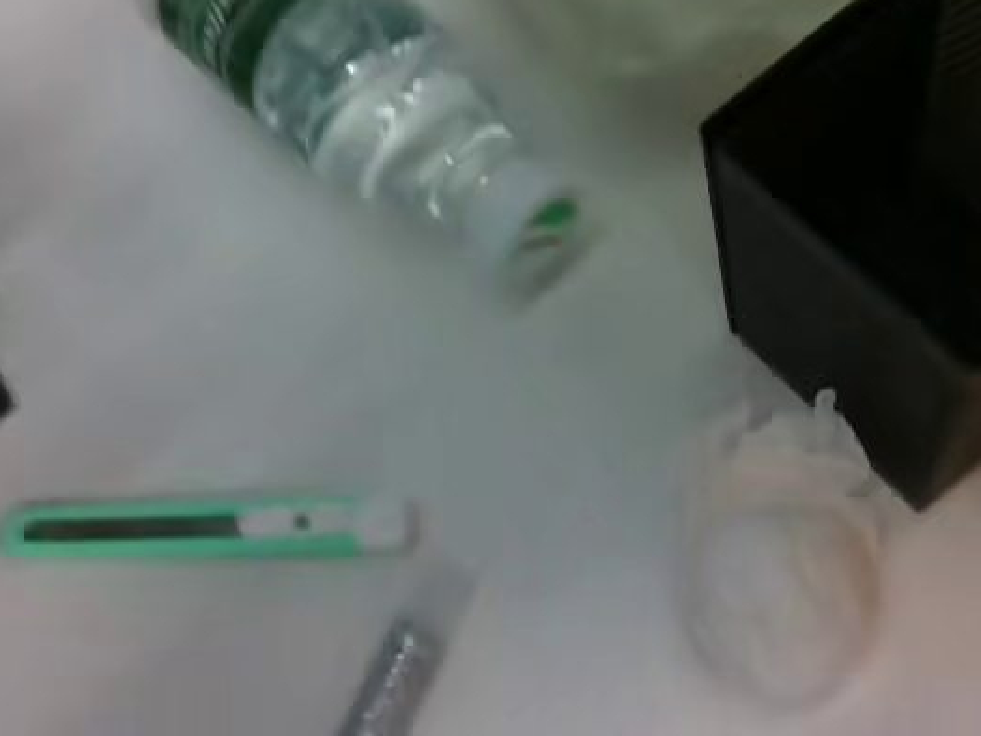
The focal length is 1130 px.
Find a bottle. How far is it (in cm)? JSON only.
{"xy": [344, 101], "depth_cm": 32.9}
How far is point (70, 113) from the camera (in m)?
0.42
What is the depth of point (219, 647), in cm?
31.3
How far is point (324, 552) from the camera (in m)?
0.32
